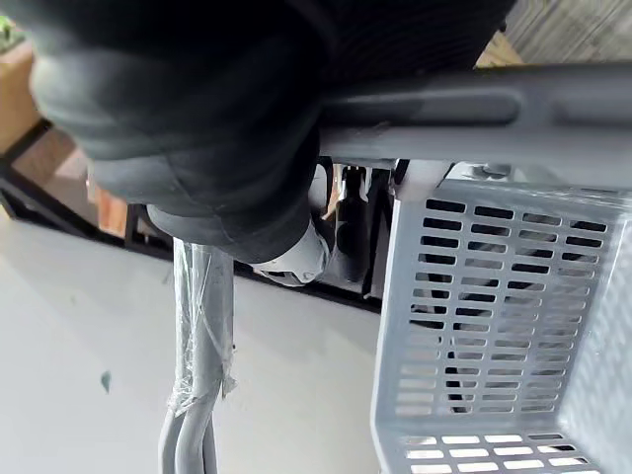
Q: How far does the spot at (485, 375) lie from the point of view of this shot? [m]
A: 0.290 meters
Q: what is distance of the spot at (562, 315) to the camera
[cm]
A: 27.6 centimeters
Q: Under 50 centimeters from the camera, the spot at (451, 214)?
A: yep
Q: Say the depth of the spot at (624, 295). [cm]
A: 25.1 centimeters
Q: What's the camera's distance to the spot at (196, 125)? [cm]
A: 4.7 centimeters
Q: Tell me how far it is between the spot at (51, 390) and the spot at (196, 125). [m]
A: 0.885 meters
